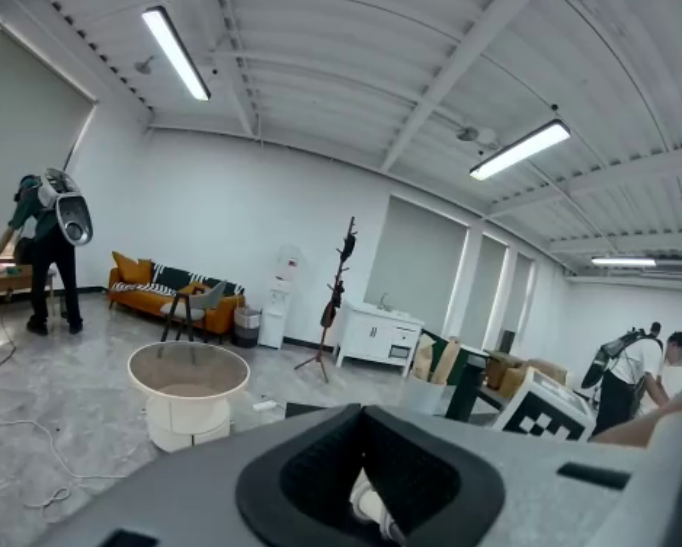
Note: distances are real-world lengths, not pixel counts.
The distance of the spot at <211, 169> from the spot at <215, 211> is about 67 centimeters.
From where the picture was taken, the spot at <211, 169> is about 294 centimeters away.
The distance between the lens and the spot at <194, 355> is 121 centimeters.
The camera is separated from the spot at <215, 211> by 293 centimeters.
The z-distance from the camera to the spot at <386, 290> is 321 centimeters.
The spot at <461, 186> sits 303 centimeters from the camera.
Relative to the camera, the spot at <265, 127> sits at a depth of 284 centimeters.
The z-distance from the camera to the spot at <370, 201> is 318 centimeters.
